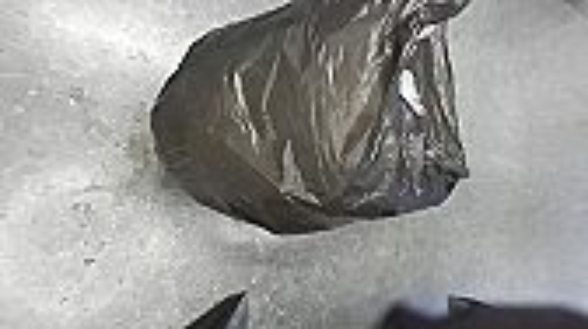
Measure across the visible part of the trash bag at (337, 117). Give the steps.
Actual size ~ 37.4 cm
Edge pixels: (152, 117), (453, 117)
Apparent size = 453 - 152 = 301 px
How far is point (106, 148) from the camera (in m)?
0.398
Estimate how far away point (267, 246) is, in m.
0.481
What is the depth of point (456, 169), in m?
0.355
